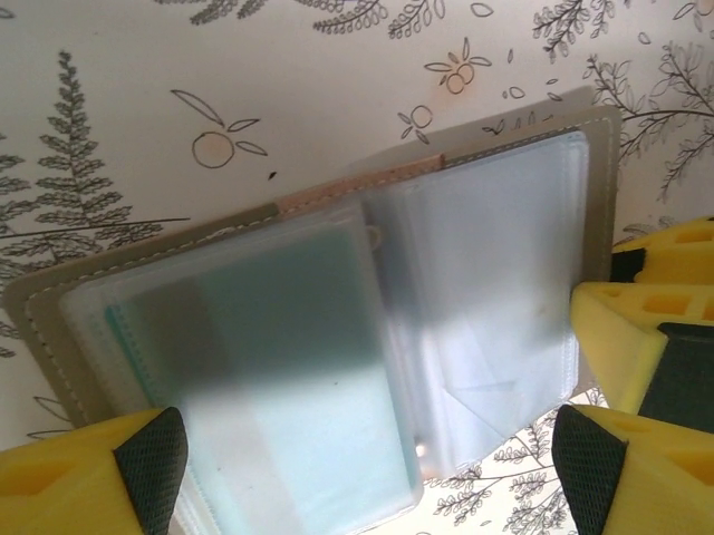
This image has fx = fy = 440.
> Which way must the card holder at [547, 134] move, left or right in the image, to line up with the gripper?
Left.
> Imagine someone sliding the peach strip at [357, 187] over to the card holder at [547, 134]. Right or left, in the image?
Right.
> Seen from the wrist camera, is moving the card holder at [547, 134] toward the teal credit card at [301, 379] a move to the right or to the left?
Left.
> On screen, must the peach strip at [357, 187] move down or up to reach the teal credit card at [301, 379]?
Down.
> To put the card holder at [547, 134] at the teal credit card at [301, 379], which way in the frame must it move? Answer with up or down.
Down.
